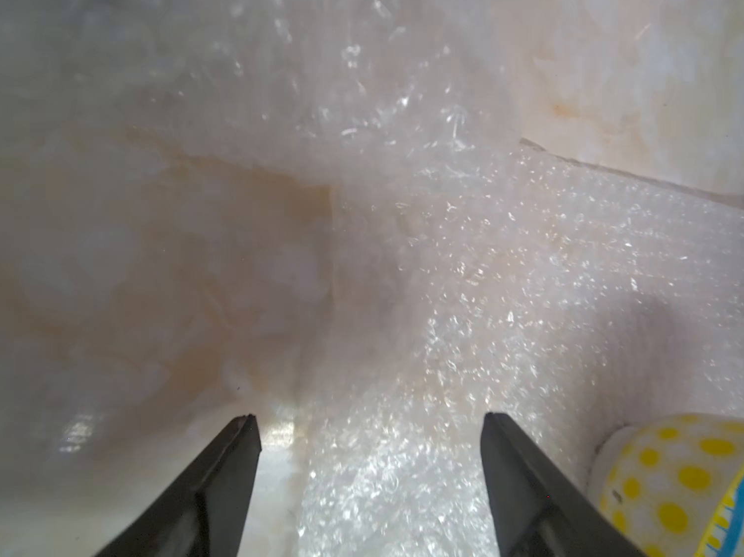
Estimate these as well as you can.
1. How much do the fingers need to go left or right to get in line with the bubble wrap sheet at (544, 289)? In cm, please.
8.2 centimeters to the right.
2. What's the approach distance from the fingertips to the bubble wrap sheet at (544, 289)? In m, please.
Around 0.066 meters.
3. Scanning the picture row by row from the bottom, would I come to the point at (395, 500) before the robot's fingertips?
Yes.
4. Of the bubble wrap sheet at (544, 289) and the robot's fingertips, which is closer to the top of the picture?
The bubble wrap sheet at (544, 289).
